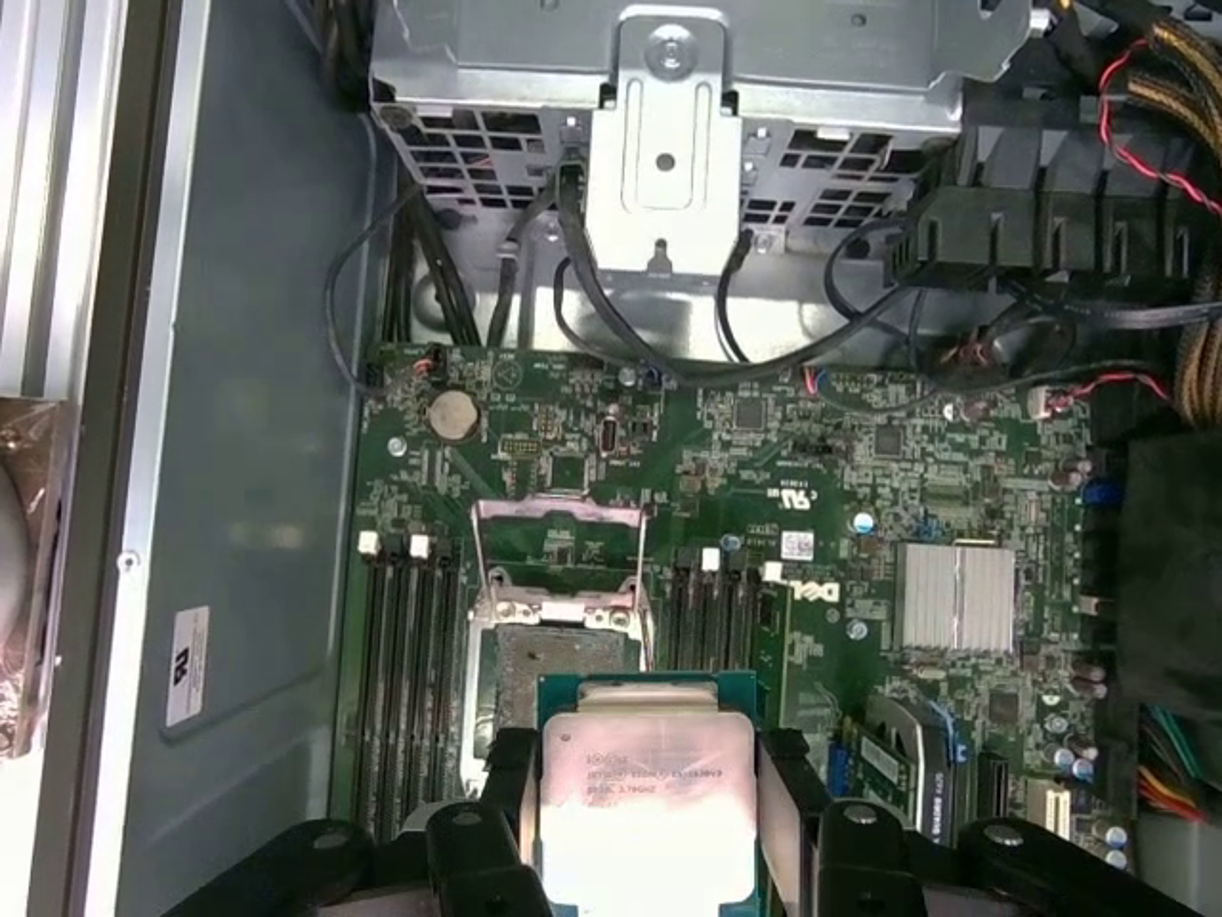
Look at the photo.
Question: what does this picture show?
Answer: a gripper is holding a processor above a green motherboard inside an open computer case.

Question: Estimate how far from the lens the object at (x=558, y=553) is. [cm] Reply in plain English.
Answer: Approximately 31.3 centimetres.

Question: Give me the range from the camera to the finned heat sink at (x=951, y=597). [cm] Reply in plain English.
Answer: The camera is 30.0 centimetres from the finned heat sink at (x=951, y=597).

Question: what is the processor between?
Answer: it's between the two black jaws of the gripper.

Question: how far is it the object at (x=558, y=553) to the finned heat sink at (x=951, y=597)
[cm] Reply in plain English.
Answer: 15.8 centimetres or so.

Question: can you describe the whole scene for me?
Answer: it's a view down into an open computer case with a green dell motherboard, memory slots and a silver finned heat sink. black cables run along the top edge of the board below a metal bracket, and more wires are bundled on the right. at the bottom, a black gripper holds a processor near the open cpu socket.

